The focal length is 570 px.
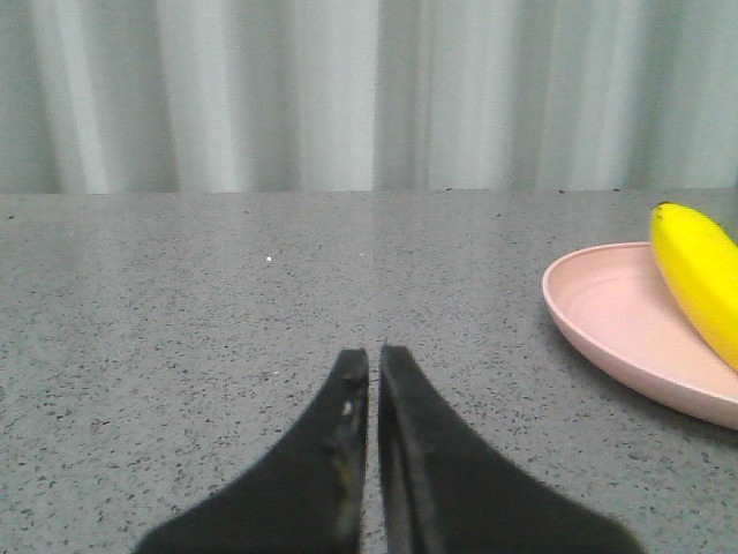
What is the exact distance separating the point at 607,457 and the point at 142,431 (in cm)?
19.7

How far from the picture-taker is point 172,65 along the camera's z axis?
23.60 inches

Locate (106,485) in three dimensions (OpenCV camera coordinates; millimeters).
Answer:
(-101, 89, 220)

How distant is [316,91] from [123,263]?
28.5 centimetres

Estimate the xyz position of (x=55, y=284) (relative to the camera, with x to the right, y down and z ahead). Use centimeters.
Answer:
(-21.6, 2.1, 39.5)

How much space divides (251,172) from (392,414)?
0.571 metres

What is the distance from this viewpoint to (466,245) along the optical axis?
1.539 ft

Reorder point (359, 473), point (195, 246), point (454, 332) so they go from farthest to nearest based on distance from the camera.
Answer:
point (195, 246), point (454, 332), point (359, 473)

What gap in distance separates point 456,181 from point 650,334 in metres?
0.364

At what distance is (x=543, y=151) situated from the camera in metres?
0.656

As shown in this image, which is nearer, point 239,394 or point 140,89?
point 239,394

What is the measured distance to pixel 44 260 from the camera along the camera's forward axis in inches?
17.17

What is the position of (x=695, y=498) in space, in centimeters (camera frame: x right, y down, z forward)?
(12.2, 9.1, 21.4)

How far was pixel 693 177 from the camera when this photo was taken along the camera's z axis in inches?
26.14

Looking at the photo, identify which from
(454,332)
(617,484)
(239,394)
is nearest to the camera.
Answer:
(617,484)

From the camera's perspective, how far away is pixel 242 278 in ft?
1.325

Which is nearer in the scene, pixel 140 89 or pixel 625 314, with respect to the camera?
pixel 625 314

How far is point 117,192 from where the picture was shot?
623 millimetres

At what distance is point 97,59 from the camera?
57.6 cm

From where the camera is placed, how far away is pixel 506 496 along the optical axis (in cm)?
6.2

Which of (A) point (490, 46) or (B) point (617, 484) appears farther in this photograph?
(A) point (490, 46)

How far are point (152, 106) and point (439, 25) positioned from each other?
31.7 centimetres

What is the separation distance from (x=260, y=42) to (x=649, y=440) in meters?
0.513
